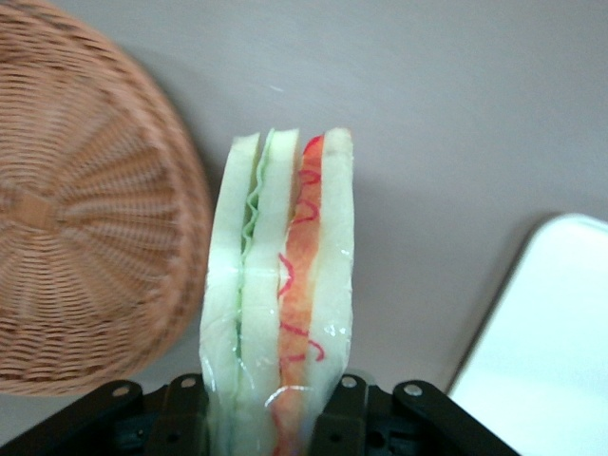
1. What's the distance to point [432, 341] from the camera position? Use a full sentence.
The distance between the lens and point [432, 341] is 35.0 centimetres.
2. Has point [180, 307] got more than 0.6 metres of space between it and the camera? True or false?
false
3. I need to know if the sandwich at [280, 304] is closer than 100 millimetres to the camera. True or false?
false
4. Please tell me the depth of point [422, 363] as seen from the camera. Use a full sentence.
In camera coordinates, point [422, 363] has a depth of 35.7 centimetres.
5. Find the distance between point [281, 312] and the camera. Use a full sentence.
Seen from the camera, point [281, 312] lies at a depth of 11.7 centimetres.
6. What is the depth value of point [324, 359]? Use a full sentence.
Point [324, 359] sits 11.2 centimetres from the camera.
